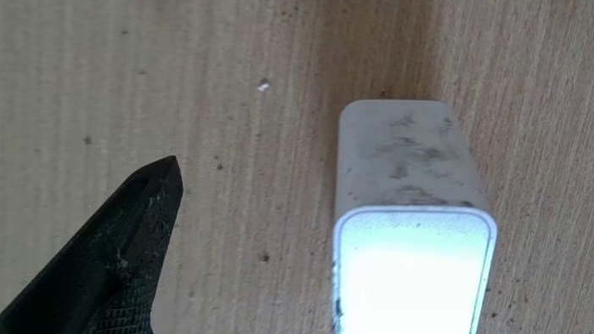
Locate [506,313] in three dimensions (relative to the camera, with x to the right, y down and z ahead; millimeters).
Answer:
(68, 48, 172)

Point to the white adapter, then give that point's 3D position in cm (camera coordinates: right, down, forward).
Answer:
(410,288), at (2.2, 2.4, 10.5)

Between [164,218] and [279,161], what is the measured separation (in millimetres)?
70

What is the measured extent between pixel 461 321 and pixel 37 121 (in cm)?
14.5

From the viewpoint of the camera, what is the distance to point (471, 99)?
164 millimetres

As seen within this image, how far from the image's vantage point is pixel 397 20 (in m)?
0.164

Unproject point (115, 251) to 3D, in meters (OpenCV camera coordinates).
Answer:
(-0.028, 0.014, 0.089)

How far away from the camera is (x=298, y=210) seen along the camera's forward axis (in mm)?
176

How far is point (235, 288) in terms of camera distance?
0.600 ft

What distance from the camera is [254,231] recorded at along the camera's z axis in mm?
179

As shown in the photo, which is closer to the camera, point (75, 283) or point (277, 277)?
point (75, 283)

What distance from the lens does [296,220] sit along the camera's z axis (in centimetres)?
17.7

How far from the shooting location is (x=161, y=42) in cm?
17.5

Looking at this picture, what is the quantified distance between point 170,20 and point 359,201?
99 millimetres

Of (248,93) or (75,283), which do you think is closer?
(75,283)

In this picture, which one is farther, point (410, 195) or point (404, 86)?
point (404, 86)

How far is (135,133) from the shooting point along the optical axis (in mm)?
180
